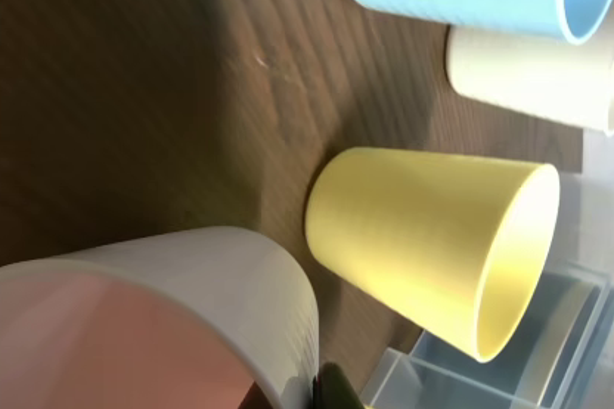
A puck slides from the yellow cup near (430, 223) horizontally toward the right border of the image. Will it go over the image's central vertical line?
no
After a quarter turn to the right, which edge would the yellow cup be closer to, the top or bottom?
bottom
